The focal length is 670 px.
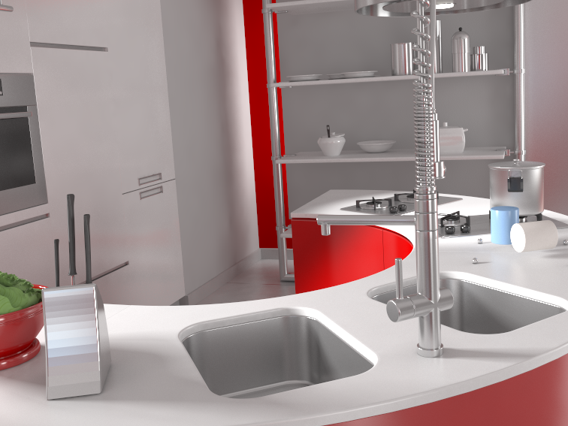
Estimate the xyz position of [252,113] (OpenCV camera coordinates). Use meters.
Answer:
(-0.25, -0.81, 5.41)

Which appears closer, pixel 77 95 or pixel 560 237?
pixel 560 237

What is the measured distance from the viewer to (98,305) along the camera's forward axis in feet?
3.90

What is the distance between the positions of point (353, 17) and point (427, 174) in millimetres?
3775

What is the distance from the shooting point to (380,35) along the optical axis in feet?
15.3

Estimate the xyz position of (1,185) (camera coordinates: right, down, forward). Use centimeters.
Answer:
(-120, -12, 289)

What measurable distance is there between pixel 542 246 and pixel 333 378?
2.42 ft

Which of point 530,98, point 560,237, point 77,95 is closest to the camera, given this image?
point 560,237

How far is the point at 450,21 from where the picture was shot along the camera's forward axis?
176 inches

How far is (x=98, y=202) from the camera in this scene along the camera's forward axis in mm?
3522

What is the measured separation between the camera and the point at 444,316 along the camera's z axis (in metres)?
1.77

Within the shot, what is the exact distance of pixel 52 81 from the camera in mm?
3171

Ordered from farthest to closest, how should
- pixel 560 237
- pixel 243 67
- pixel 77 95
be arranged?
pixel 243 67 → pixel 77 95 → pixel 560 237

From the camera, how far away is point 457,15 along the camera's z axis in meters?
4.45

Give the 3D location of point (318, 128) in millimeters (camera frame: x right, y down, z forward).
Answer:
(260, -626, 4931)

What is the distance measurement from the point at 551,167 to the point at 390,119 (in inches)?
45.3

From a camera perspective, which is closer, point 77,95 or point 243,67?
point 77,95

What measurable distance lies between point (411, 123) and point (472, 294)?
3131 mm

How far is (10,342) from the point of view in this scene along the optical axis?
128cm

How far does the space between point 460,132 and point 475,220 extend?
1987 millimetres

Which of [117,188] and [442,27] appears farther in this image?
[442,27]

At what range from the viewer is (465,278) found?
1.73m

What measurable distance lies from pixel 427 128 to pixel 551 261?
84 centimetres
